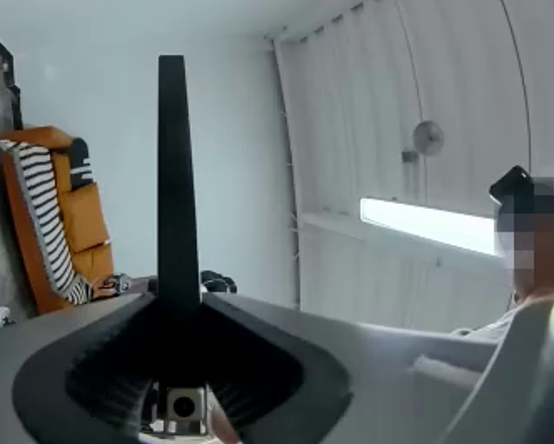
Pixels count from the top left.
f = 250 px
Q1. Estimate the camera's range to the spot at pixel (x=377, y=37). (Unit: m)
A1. 1.695m

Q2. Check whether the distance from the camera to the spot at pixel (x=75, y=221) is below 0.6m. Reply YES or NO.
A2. NO

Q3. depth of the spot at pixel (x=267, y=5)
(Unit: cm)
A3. 161.0cm

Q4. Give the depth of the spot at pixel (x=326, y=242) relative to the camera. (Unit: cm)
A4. 277.5cm

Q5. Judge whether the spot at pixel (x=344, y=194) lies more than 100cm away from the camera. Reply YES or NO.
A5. YES

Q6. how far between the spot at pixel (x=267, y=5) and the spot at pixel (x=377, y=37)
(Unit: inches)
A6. 35.2in

